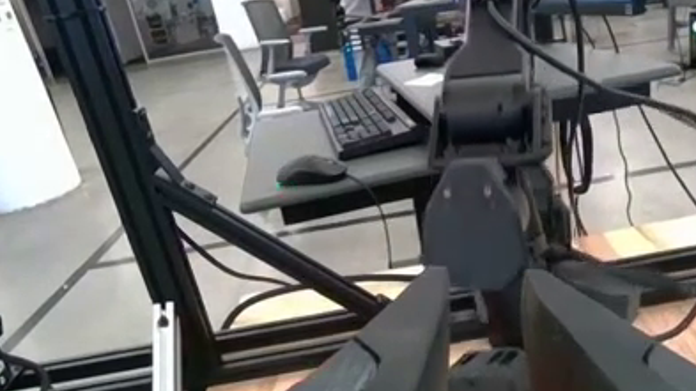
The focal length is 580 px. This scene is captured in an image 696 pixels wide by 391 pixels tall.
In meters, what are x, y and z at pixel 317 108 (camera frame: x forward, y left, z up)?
(1.425, 0.067, 0.211)

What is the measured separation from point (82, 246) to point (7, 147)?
1110 millimetres

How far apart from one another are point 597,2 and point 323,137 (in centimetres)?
58.9

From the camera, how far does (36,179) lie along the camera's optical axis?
14.019 feet

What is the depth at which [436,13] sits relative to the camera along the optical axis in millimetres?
3222

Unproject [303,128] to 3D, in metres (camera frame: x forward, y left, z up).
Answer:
(1.285, 0.091, 0.147)

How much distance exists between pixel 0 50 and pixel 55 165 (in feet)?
2.618

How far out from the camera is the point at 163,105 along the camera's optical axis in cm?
539.0

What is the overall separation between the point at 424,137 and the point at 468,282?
754 mm

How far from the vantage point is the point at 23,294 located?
3133mm

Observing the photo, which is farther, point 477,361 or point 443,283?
point 477,361

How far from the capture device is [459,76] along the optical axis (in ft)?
1.284

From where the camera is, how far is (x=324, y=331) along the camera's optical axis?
25.73 inches

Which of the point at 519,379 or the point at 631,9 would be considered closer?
the point at 519,379

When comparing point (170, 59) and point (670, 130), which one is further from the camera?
point (170, 59)

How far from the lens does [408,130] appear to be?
1051mm

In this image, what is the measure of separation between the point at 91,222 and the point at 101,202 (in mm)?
330

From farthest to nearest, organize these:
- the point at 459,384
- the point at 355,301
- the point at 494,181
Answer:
the point at 355,301 > the point at 459,384 > the point at 494,181

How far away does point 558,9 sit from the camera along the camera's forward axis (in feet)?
3.036

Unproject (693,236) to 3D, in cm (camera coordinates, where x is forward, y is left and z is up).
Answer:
(67.6, -43.9, -5.2)

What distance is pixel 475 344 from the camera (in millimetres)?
590

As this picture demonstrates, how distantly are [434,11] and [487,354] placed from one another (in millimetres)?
3112

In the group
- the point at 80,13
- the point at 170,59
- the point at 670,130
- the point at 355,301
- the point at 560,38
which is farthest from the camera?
the point at 170,59
